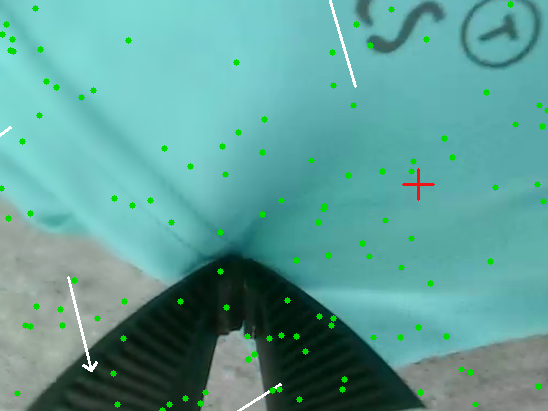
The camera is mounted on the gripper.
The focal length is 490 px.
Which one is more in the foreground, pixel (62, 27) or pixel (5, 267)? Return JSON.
{"estimate": "pixel (62, 27)"}

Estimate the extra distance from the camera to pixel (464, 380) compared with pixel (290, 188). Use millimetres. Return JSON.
{"estimate_mm": 46}

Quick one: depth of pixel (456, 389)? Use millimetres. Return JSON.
{"estimate_mm": 170}

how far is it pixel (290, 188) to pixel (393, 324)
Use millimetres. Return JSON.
{"estimate_mm": 56}

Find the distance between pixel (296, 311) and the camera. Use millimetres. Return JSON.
{"estimate_mm": 104}

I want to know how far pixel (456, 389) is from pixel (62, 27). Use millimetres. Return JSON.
{"estimate_mm": 162}

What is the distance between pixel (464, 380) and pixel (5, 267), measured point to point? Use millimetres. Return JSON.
{"estimate_mm": 153}

